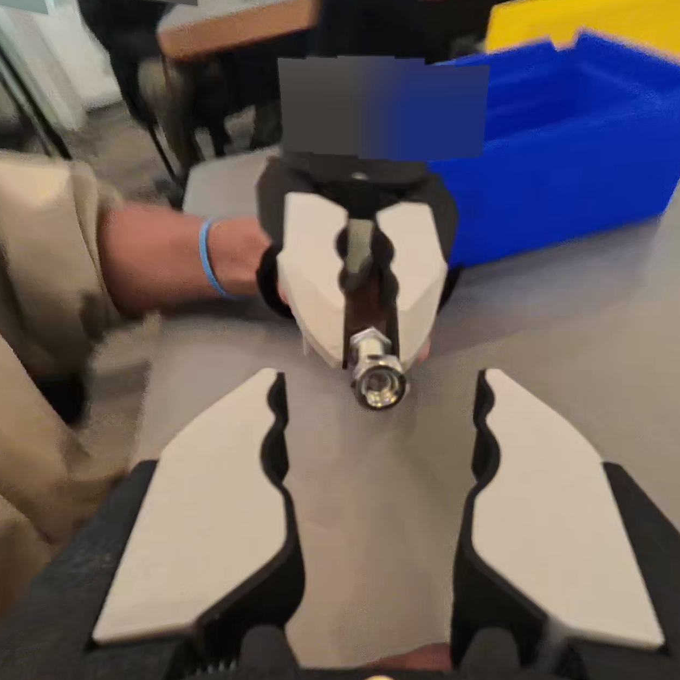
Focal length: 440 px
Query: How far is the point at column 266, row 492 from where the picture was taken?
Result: It's roughly 8.0 centimetres from the lens.
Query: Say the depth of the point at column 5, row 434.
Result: Looks like 29.2 centimetres.
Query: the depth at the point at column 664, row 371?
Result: Estimated at 25.7 centimetres.
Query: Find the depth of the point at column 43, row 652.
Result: It's about 5.6 centimetres away.
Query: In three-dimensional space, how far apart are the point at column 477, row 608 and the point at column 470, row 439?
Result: I get 20.0 centimetres.
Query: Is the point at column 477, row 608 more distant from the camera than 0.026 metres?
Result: yes
